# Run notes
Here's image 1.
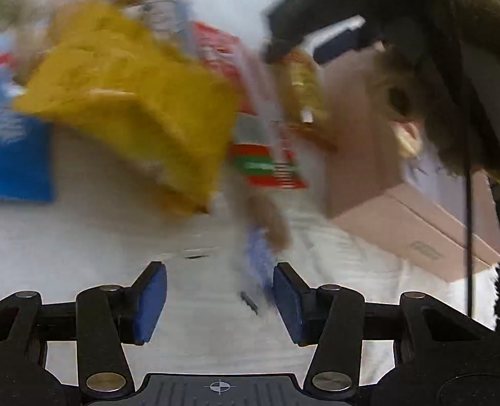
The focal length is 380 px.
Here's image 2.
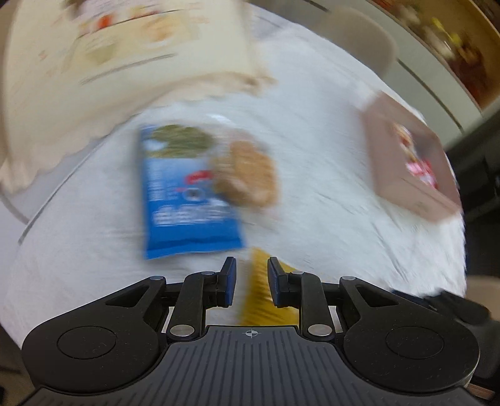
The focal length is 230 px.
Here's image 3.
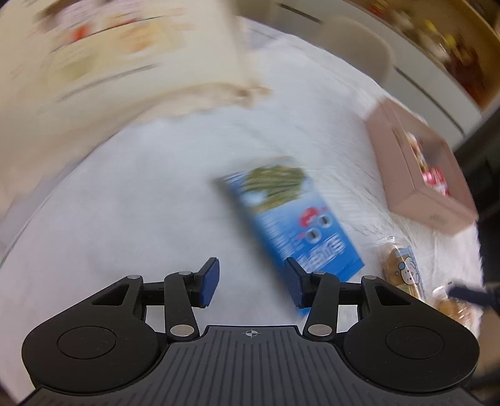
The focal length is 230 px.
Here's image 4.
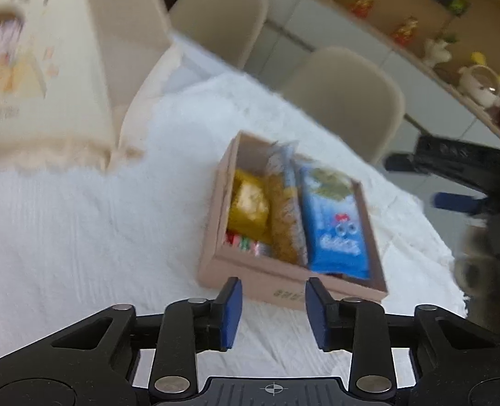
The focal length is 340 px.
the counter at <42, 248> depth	29 centimetres
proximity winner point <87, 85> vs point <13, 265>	point <13, 265>
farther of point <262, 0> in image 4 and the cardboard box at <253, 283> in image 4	point <262, 0> in image 4
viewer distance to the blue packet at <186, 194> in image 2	20 centimetres
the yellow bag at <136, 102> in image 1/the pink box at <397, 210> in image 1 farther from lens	the pink box
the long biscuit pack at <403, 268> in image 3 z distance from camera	20 centimetres
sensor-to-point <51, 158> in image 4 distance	36 centimetres
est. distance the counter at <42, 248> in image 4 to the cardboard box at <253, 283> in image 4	21 centimetres
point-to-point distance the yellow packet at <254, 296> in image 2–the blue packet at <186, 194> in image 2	11 centimetres
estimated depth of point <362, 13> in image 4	128 centimetres
